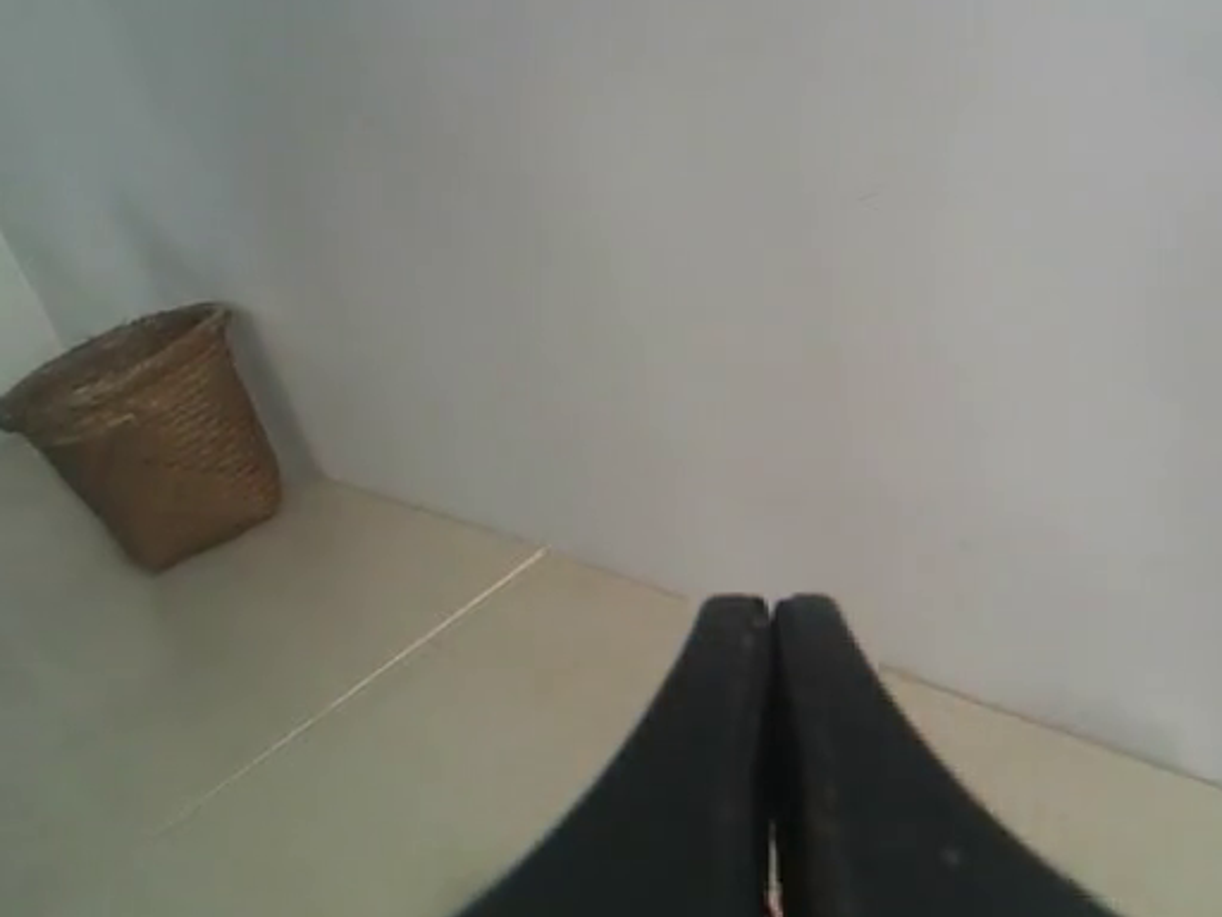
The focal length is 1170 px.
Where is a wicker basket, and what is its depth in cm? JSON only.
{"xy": [151, 433], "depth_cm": 97.3}
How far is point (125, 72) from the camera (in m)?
0.96
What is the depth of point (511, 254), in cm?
77.8
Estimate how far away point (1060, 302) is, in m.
0.55
